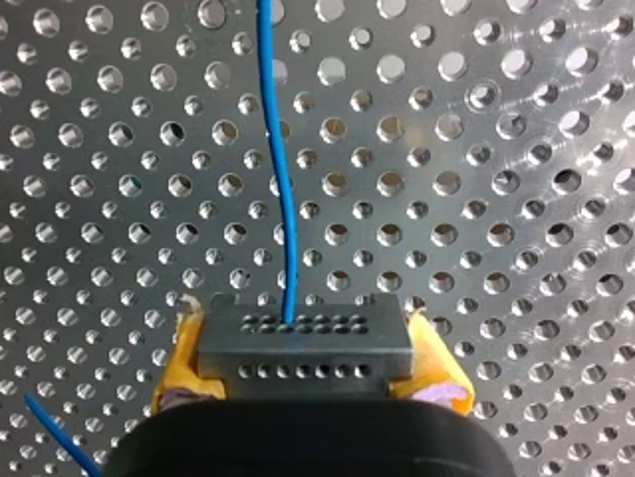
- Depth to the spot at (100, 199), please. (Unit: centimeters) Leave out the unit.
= 24
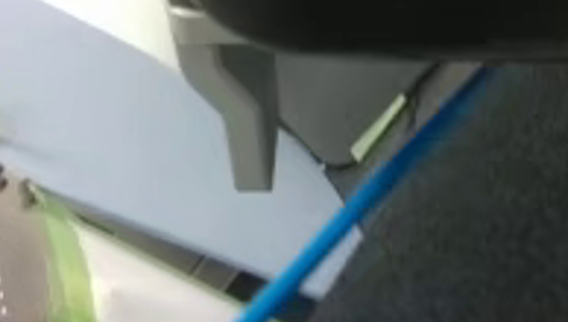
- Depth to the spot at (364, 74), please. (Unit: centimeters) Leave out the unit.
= 141
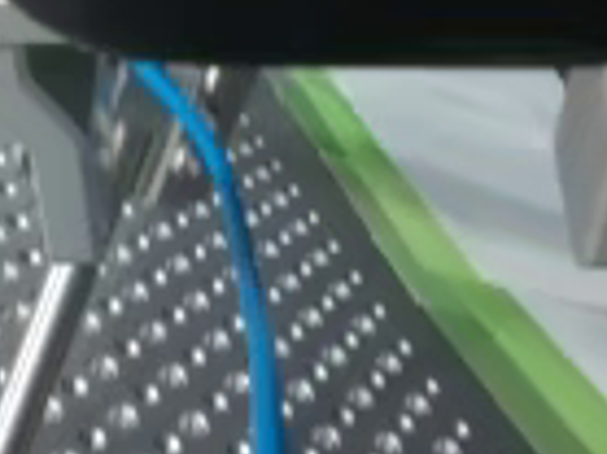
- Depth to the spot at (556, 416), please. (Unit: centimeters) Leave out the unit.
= 42
